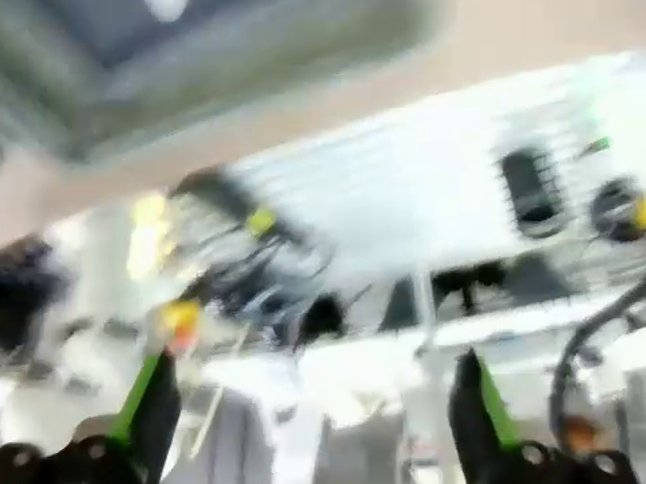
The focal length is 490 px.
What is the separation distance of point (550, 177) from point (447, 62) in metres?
0.335

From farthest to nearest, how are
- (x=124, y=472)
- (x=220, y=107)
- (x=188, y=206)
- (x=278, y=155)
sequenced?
(x=188, y=206), (x=278, y=155), (x=220, y=107), (x=124, y=472)

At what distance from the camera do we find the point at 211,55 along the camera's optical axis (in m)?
0.322

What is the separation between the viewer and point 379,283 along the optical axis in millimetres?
933

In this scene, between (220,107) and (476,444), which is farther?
(220,107)

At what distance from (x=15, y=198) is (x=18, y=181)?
37mm

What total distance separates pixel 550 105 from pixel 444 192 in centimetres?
20.9

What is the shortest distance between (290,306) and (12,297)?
214.7 cm

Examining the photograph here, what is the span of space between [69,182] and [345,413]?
0.934m

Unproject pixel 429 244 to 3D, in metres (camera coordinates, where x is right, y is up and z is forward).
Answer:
(0.181, -0.004, 0.819)

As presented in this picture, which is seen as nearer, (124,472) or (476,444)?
(124,472)

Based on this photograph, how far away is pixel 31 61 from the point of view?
29.4cm

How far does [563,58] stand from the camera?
1.087 feet

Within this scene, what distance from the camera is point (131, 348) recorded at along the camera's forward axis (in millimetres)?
642

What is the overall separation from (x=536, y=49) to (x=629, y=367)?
1.136 metres

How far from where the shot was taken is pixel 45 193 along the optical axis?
45.6 cm

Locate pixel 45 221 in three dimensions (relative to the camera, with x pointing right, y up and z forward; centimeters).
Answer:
(-31.8, 2.4, 50.0)

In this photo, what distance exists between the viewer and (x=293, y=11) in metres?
0.296

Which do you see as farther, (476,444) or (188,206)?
(188,206)

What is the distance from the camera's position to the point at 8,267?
2225 mm

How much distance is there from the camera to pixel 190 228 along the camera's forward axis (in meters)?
0.743

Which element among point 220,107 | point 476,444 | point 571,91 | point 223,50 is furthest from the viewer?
point 571,91

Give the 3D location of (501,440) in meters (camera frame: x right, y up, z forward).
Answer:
(0.041, -0.045, 0.100)
